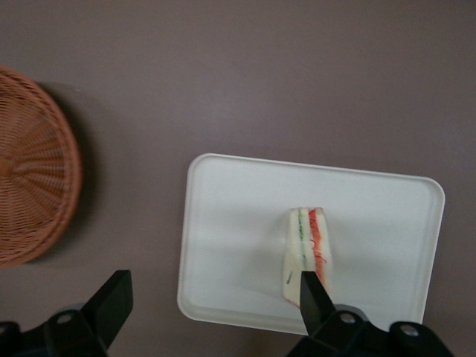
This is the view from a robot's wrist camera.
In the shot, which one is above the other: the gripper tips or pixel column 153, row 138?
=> In the shot, pixel column 153, row 138 is above the gripper tips.
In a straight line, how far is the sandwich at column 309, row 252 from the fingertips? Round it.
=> Roughly 25 centimetres.
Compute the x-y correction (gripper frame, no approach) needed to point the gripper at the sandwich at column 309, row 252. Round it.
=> 11 centimetres right, 8 centimetres down.
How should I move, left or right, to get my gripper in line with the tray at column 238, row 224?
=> Right.
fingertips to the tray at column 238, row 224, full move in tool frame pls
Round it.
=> 1 centimetre right, 6 centimetres down, 28 centimetres forward.
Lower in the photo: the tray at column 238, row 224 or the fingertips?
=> In the photo, the fingertips appear lower than the tray at column 238, row 224.
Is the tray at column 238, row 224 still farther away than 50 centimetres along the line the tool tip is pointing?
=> Nope.
